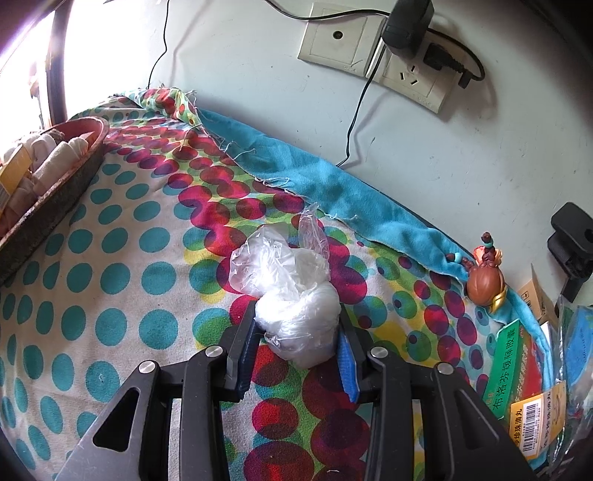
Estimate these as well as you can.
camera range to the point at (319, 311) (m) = 0.09
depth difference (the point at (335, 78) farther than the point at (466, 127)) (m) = 0.04
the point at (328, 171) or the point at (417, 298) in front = point at (417, 298)
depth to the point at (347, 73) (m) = 0.19
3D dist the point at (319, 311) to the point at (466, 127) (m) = 0.24
